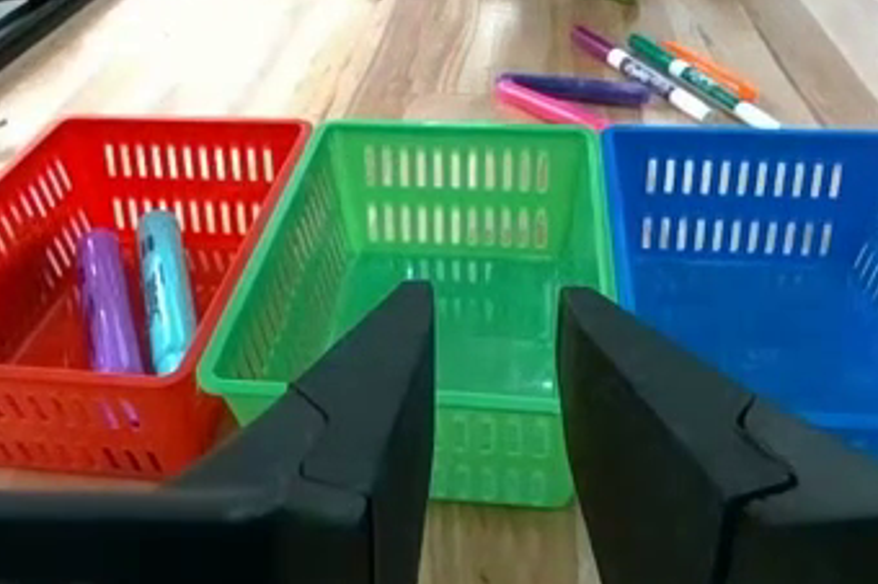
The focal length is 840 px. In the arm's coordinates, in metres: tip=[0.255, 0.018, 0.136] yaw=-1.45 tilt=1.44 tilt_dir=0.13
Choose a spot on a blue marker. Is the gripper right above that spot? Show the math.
Blue marker: pixel (166, 295)
Going straight down, the gripper lands: below the picture
Error right in the picture ≈ -0.113 m
Error up in the picture ≈ 0.163 m
Picture right, in the arm's axes = (cos(yaw), sin(yaw)) = (cos(-1.45), sin(-1.45)) = (0.121, -0.993)
Picture up, in the arm's axes = (-sin(yaw), cos(yaw)) = (0.993, 0.121)
Move = error right × picture right + error up × picture up = -0.113 × (0.121, -0.993) + 0.163 × (0.993, 0.121) = (0.148, 0.132) m
Target = tip + move = (0.255, 0.018) + (0.148, 0.132) = (0.403, 0.150) m
Length of the move = √(0.148² + 0.132²) = 0.198 m
Lined up (within 0.02 m)? 0.198 ≥ 0.02, so no
